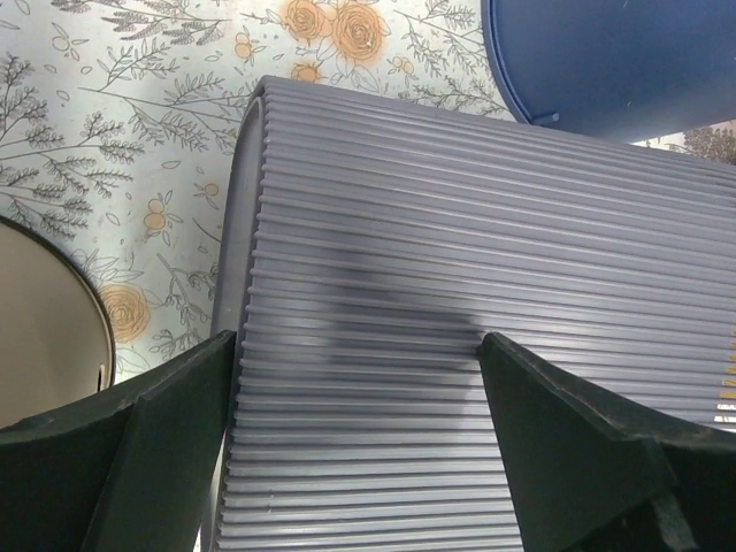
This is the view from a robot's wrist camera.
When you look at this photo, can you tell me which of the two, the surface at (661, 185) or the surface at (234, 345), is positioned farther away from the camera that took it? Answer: surface at (661, 185)
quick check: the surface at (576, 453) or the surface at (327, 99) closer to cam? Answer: surface at (576, 453)
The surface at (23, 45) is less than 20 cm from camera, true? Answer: No
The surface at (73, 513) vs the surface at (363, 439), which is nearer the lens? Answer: surface at (73, 513)
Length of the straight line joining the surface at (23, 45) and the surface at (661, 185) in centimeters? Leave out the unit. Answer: 34.1
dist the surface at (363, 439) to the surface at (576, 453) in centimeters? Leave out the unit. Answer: 7.3
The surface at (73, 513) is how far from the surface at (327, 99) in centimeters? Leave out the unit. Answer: 12.7
